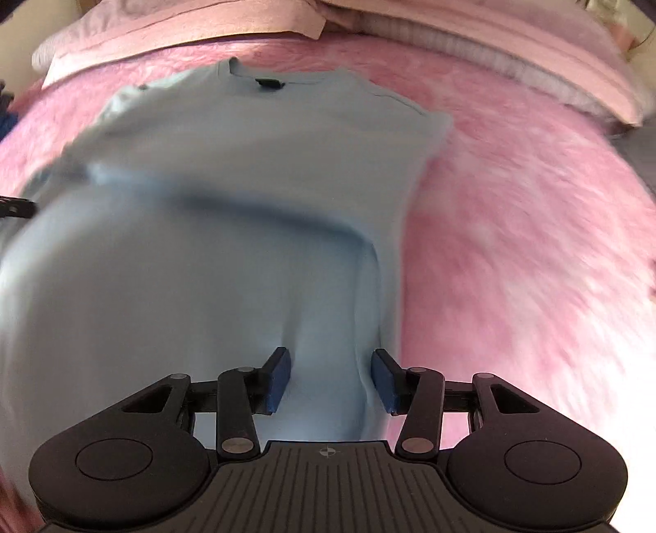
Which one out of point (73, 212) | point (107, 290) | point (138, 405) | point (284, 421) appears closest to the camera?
point (138, 405)

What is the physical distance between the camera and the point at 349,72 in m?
0.334

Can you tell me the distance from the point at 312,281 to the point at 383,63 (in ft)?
1.393

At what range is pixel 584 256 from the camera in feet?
0.745

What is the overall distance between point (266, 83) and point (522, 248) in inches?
13.78

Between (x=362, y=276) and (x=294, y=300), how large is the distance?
0.040 meters

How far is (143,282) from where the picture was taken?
0.183m

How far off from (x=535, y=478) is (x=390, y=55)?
57.4cm

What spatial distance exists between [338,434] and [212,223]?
6.41 inches

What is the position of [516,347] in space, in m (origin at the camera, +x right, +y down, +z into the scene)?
(0.131, 0.044, 0.180)

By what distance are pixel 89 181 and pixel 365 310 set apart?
11.72 inches

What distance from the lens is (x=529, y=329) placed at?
0.613 feet

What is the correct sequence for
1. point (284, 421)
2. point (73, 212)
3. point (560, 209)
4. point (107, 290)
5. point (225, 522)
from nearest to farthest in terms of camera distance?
1. point (225, 522)
2. point (284, 421)
3. point (107, 290)
4. point (73, 212)
5. point (560, 209)

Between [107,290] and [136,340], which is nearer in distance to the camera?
[136,340]

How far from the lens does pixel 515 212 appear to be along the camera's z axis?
24.7 centimetres

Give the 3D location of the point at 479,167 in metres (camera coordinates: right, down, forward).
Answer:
(0.158, -0.122, 0.275)

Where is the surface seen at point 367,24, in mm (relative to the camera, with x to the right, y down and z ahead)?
(77, -508, 433)

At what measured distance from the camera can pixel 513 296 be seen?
0.200 meters

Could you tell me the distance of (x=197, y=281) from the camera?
0.171 metres

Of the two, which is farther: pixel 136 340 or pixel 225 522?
pixel 136 340

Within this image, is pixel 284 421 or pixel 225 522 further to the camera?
pixel 284 421

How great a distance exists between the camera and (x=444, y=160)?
0.278 meters

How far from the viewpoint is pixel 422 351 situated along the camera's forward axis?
17.8 cm
